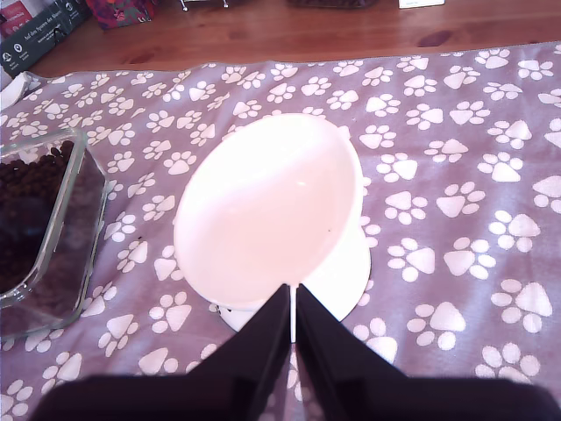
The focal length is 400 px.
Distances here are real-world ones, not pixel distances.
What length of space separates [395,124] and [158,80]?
32.8cm

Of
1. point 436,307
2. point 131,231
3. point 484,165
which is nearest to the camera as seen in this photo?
point 436,307

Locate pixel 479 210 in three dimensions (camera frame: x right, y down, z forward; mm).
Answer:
(138, -1, 287)

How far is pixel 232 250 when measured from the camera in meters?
0.261

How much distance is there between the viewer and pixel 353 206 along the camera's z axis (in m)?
0.210

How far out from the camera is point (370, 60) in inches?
17.38

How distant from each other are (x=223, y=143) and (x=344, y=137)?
90 mm

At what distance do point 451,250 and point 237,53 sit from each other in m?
0.392

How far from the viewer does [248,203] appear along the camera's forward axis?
0.916 feet

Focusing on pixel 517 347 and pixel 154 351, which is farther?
pixel 154 351

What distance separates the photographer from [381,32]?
47.9 cm

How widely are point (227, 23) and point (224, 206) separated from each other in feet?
1.386

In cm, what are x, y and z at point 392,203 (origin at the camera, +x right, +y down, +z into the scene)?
(8.2, -0.7, 30.9)

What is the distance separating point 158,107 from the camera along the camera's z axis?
475 mm

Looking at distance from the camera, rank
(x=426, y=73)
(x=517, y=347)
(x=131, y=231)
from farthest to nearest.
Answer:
(x=426, y=73) → (x=131, y=231) → (x=517, y=347)

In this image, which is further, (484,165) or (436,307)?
(484,165)

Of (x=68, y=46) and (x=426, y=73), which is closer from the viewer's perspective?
(x=426, y=73)

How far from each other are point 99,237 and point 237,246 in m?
0.170

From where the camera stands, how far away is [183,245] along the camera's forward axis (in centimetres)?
26.1

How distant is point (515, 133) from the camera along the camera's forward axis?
0.324 m

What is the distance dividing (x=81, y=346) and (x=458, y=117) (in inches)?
14.05

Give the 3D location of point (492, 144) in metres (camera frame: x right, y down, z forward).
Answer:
(0.167, -0.055, 0.323)

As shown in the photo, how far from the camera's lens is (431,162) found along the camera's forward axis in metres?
0.326
